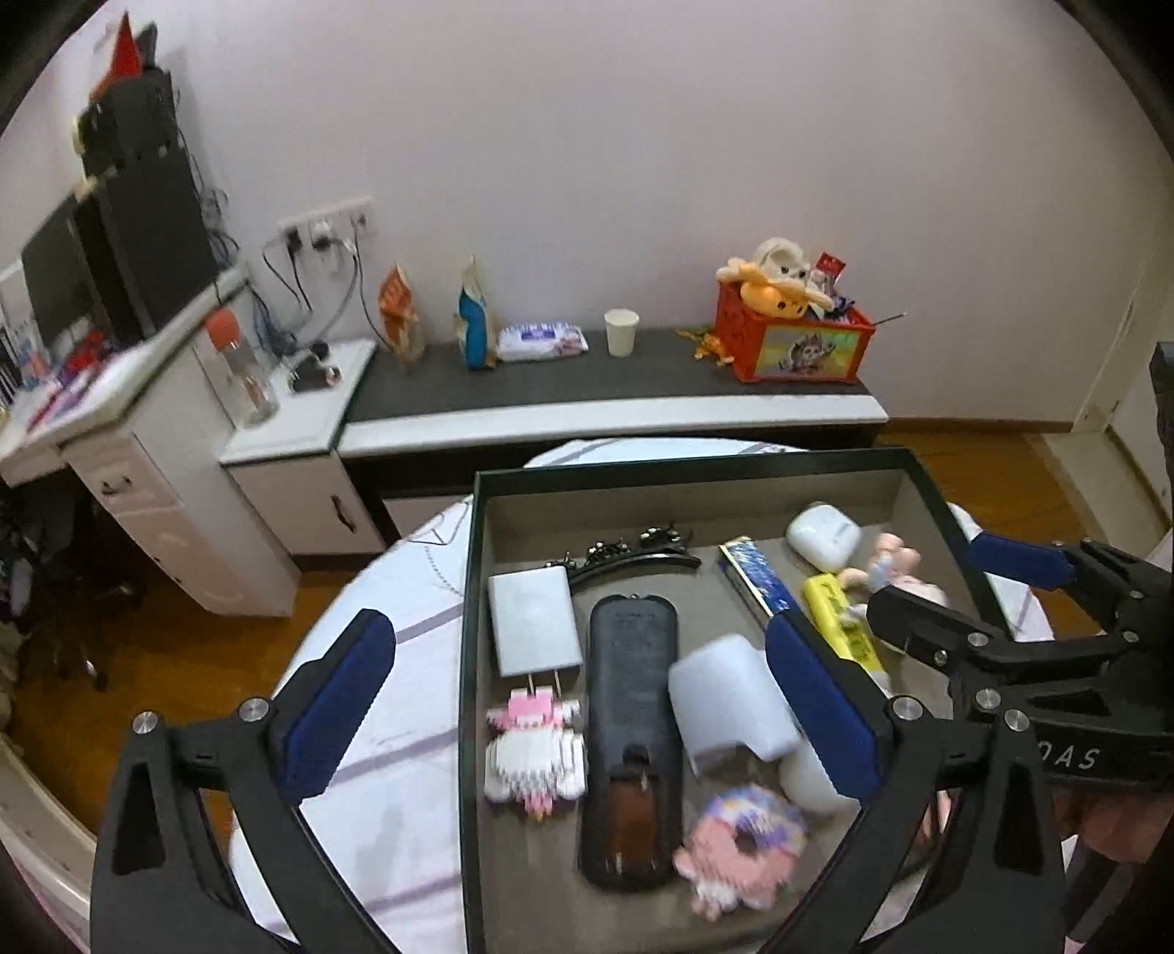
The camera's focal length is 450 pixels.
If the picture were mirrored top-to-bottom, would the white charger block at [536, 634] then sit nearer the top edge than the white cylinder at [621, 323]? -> yes
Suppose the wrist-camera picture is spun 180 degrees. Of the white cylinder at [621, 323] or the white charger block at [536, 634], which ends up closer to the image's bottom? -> the white cylinder
